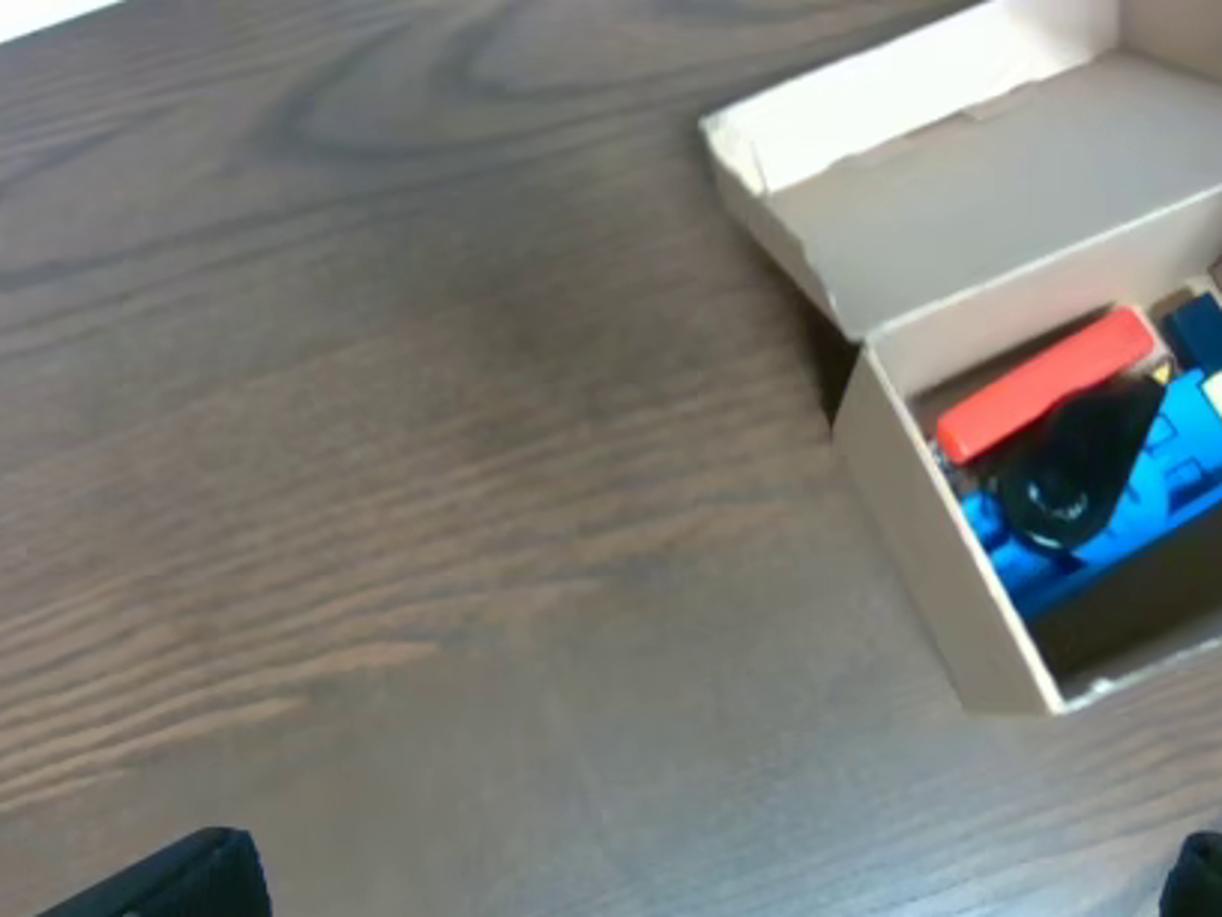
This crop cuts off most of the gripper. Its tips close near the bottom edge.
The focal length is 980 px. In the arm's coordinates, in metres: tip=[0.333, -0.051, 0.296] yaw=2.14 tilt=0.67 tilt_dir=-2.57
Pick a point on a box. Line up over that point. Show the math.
Box: at (1073, 154)
Where the gripper would land: (700, 784)
Gap right in the image ≈ 0.144 m
Gap up in the image ≈ 0.242 m
Image right, in the arm's axes = (cos(yaw), sin(yaw)) = (cos(2.14), sin(2.14)) = (-0.539, 0.842)
Image up, in the arm's axes = (-sin(yaw), cos(yaw)) = (-0.842, -0.539)
Move = gap right × image right + gap up × image up = 0.144 × (-0.539, 0.842) + 0.242 × (-0.842, -0.539) = (-0.281, -0.009) m
Goal = tip + move = (0.333, -0.051) + (-0.281, -0.009) = (0.052, -0.060) m
Distance to move = √((-0.281)² + (-0.009)²) = 0.281 m
Lined up before the move (within 0.02 m)? 0.281 ≥ 0.02, so no
